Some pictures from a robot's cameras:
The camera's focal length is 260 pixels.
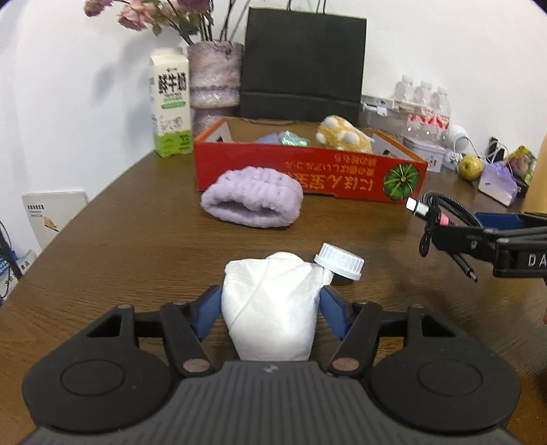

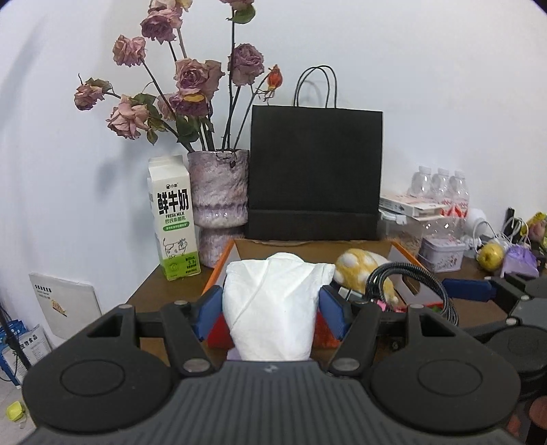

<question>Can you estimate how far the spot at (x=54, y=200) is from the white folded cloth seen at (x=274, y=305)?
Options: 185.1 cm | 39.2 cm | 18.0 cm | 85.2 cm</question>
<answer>85.2 cm</answer>
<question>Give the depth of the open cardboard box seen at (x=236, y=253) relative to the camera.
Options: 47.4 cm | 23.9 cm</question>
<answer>47.4 cm</answer>
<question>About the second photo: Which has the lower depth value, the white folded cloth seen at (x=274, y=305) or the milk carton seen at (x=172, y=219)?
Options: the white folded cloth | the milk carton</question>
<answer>the white folded cloth</answer>
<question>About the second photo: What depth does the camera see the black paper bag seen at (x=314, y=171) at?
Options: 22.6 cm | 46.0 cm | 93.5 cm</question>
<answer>46.0 cm</answer>
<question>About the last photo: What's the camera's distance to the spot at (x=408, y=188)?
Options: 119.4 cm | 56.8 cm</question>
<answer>56.8 cm</answer>
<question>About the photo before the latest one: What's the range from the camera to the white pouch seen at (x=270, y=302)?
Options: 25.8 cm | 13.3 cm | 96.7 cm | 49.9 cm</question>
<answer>13.3 cm</answer>
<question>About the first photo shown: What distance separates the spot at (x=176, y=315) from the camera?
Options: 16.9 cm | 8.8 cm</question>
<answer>8.8 cm</answer>
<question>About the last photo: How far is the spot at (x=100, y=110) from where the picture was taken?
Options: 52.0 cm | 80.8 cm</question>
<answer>52.0 cm</answer>
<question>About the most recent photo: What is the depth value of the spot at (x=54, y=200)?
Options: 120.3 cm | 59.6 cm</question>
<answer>59.6 cm</answer>
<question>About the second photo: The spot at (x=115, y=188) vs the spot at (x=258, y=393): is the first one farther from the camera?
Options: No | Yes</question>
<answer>Yes</answer>
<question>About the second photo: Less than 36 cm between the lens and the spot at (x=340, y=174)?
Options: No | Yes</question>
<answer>No</answer>
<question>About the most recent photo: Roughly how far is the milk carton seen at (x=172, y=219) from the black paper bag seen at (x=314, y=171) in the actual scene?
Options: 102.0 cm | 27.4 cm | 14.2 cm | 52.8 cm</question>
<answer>27.4 cm</answer>
